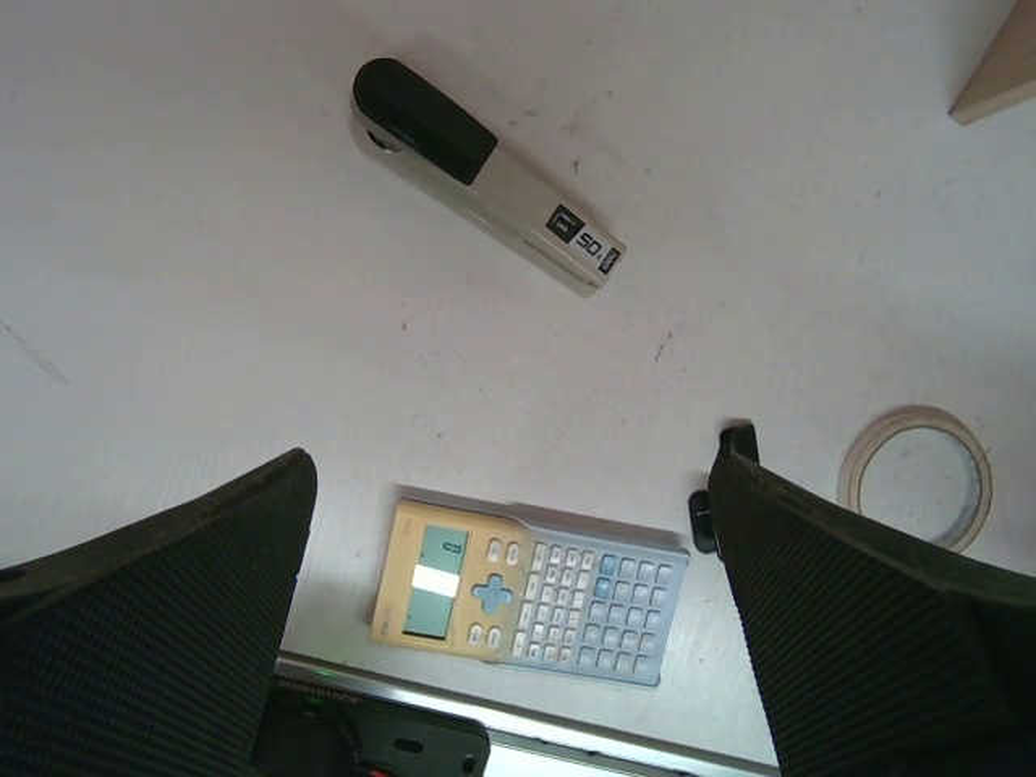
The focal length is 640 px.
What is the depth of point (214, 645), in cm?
9.9
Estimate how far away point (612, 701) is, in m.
0.363
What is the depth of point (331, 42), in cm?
31.7
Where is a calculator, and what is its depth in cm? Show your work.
Pixel: (534, 590)
Endpoints: (386, 563), (674, 613)
Size in pixels = √((674 − 386)² + (613 − 563)²) = 292 px
Physical size ≈ 15.8 cm
Distance = focal length × physical size / size in pixels = 640 × 15.8 / 292 = 34.6 cm
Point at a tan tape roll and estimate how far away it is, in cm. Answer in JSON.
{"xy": [904, 420], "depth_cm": 37.0}
